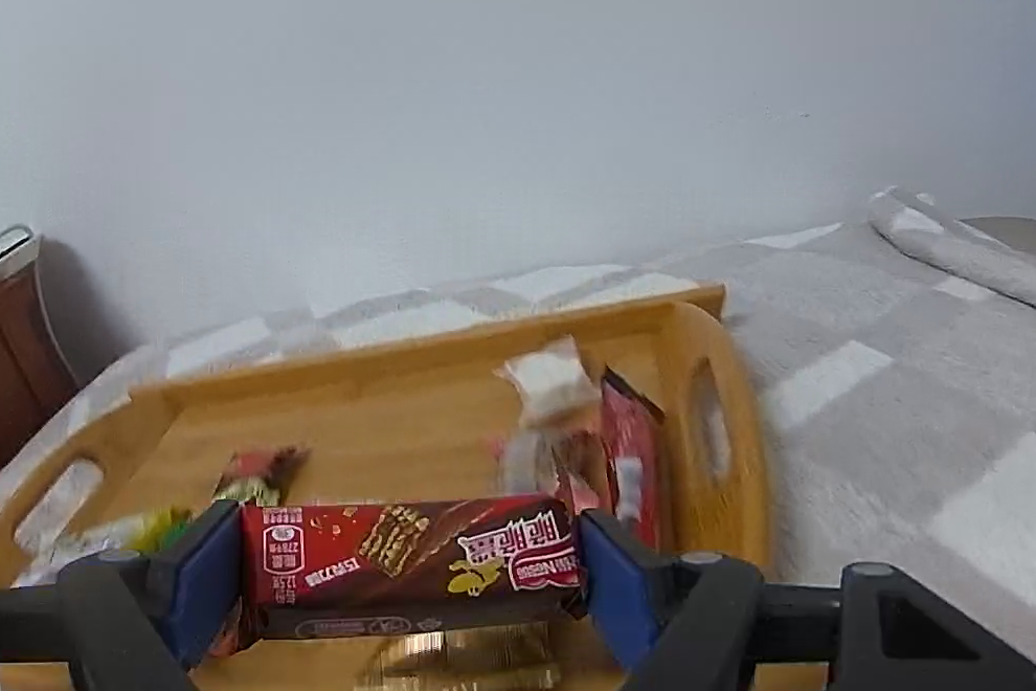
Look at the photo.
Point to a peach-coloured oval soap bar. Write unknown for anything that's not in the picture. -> unknown
The red wafer bar located at x=411, y=564 — real length? I need it in cm. Round it. Just the number. Write unknown for anything that's not in the picture. -> 6
